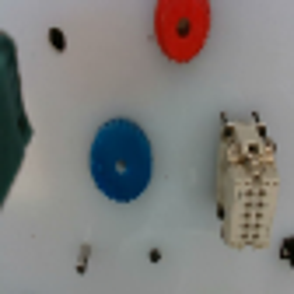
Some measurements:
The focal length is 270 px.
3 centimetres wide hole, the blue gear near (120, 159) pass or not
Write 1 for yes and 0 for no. 0
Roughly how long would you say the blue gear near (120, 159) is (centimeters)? Physically, the blue gear near (120, 159) is about 9.2 centimetres in length.
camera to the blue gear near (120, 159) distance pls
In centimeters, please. Relative to the camera, the blue gear near (120, 159) sits at a depth of 30.1 centimetres.
